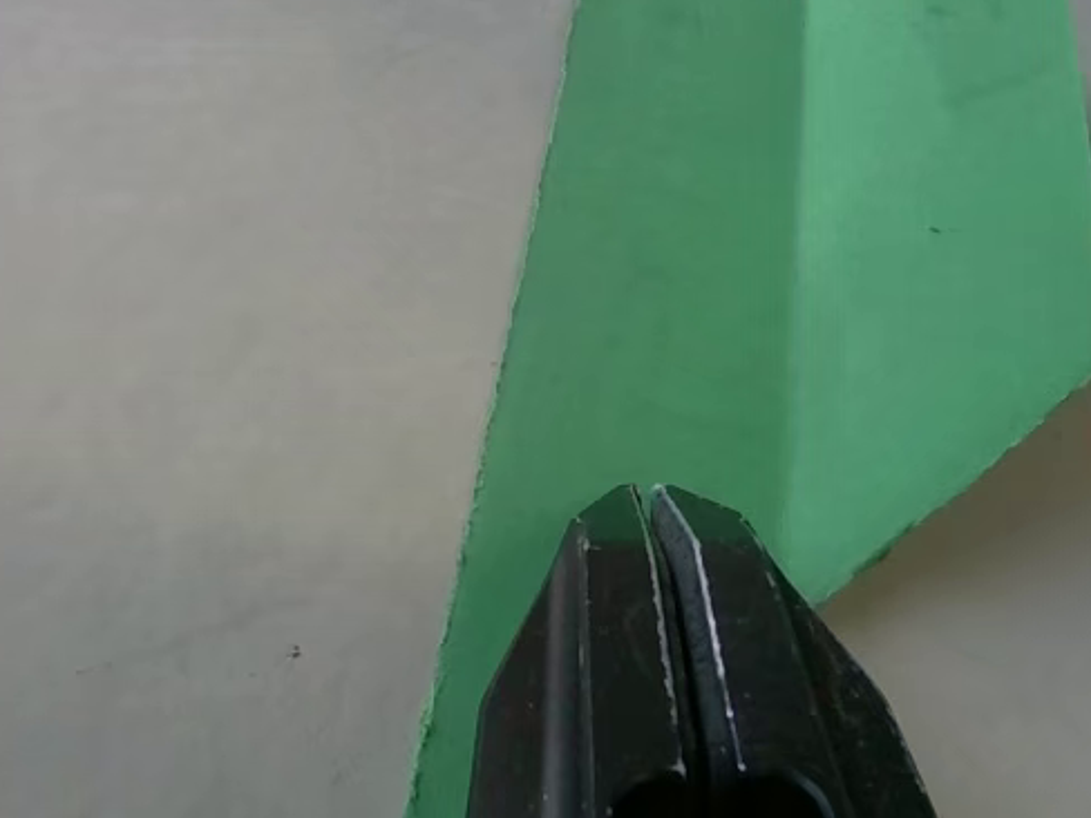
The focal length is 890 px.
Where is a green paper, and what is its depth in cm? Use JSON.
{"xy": [812, 276], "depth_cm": 12.4}
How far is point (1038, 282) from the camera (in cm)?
10.8
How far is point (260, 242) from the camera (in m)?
0.120
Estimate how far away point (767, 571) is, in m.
0.075
